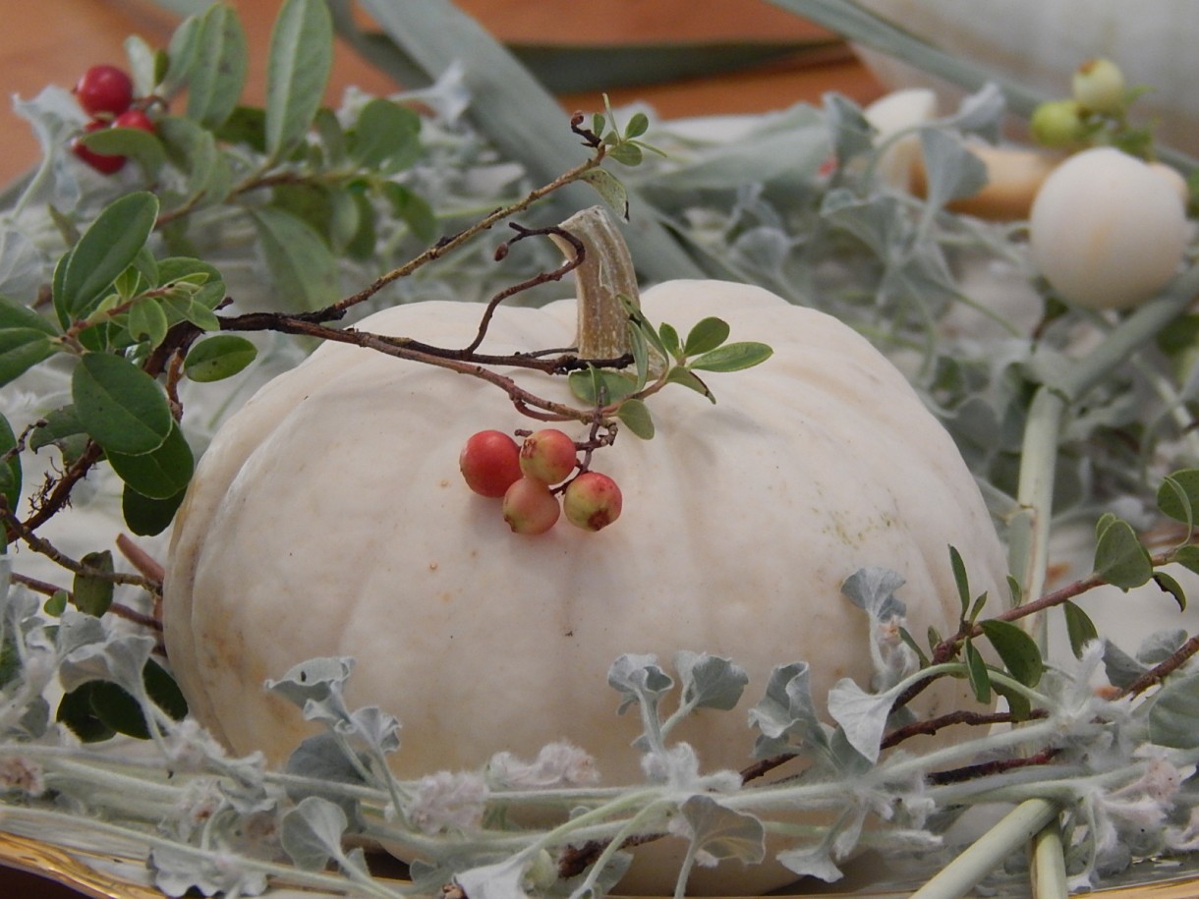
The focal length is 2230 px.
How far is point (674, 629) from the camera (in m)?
0.278
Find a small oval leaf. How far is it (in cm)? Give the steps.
Position in the image: (107, 250)
Edges: (66, 309), (147, 192)
Size in the image = √((147 - 66)² + (309 - 192)²) = 142 px
True size ≈ 1.7 cm
Distance = focal length · true size / size in the image = 2230 · 1.7 / 142 = 26.7 cm
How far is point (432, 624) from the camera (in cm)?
27.8
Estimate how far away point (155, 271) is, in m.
0.272
